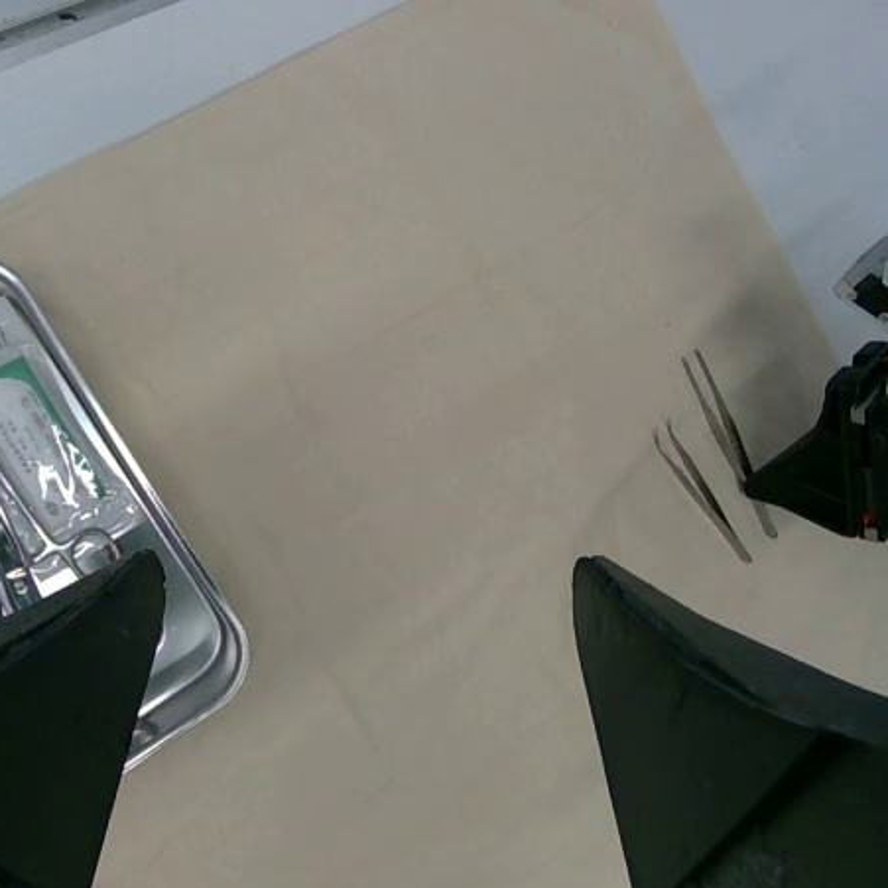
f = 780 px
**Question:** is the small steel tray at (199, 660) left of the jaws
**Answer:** Yes

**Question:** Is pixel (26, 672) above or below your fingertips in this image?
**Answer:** Below

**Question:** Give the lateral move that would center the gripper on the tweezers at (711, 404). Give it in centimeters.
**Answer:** Right: 21.0 cm

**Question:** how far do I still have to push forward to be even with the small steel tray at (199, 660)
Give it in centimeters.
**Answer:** 9.5 cm

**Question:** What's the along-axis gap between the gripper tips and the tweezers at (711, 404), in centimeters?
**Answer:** 28.4 cm

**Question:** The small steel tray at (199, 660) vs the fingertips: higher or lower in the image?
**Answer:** Lower

